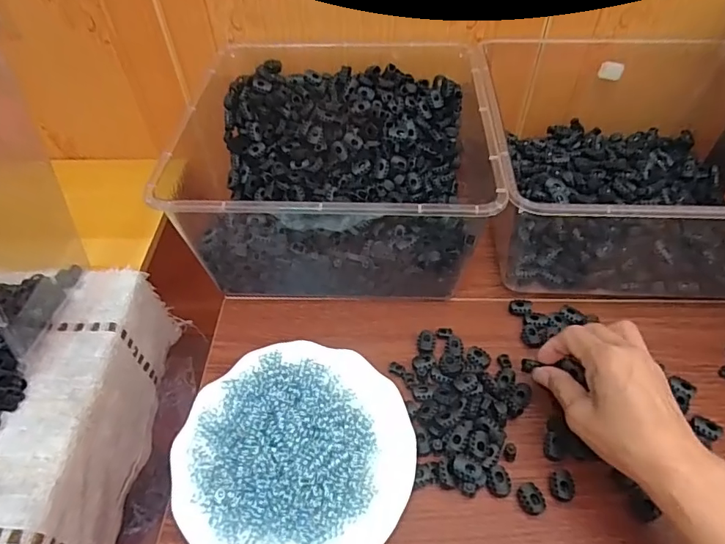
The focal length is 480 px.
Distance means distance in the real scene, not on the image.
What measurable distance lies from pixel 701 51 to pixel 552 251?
0.984 feet

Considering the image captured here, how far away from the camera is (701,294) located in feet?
1.518

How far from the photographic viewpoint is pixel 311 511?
345 millimetres

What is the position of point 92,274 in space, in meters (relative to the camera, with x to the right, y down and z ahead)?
(-0.310, 0.003, 0.548)

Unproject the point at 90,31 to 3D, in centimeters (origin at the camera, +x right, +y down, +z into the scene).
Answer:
(-32.0, -28.3, 56.1)

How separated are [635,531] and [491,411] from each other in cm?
12.9

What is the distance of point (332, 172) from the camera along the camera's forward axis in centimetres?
51.9

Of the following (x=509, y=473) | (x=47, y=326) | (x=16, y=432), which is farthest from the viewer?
(x=47, y=326)

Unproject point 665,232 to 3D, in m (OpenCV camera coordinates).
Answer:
(0.310, -0.040, 0.487)

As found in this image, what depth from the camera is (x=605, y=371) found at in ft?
1.089

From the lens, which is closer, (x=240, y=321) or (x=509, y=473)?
(x=509, y=473)

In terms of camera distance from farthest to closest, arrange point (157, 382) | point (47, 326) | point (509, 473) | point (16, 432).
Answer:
point (157, 382) → point (47, 326) → point (16, 432) → point (509, 473)

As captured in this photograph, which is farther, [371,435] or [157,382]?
[157,382]

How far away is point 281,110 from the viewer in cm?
55.2

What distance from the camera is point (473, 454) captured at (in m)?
0.372

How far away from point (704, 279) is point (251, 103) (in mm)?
507

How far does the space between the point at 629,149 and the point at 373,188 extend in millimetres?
298

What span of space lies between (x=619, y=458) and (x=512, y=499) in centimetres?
8.9

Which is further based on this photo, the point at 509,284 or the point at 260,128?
the point at 260,128

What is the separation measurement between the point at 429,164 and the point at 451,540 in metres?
0.363

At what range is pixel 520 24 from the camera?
550mm

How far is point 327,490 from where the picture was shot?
13.81 inches

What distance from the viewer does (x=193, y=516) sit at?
342 mm
